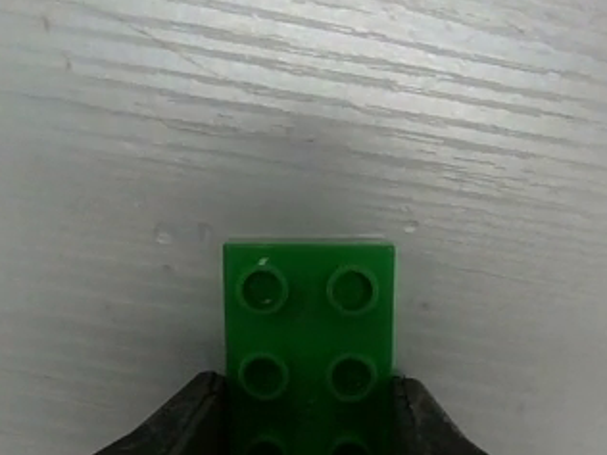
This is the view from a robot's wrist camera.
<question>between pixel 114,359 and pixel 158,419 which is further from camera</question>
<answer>Pixel 114,359, by depth.</answer>
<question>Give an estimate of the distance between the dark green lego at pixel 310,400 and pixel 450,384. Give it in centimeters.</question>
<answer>Estimated: 3 centimetres.</answer>
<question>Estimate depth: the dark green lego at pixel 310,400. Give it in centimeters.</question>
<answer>Depth: 14 centimetres.</answer>
